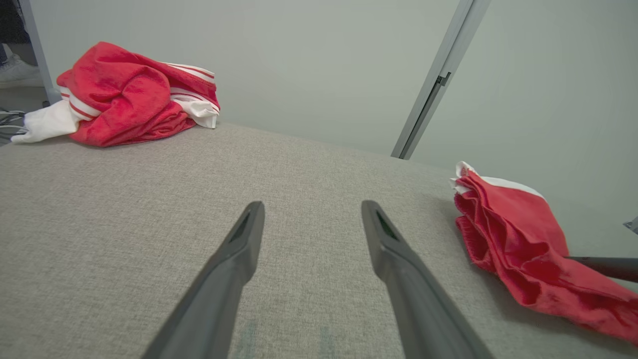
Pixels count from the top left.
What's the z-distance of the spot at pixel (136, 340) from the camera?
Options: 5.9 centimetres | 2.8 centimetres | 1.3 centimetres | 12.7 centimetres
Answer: 12.7 centimetres
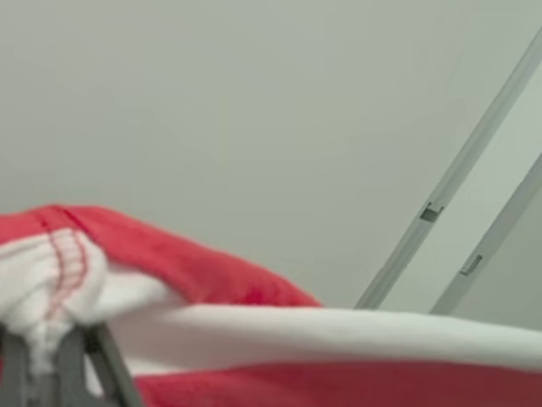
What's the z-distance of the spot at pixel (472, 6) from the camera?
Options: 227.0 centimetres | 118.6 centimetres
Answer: 118.6 centimetres
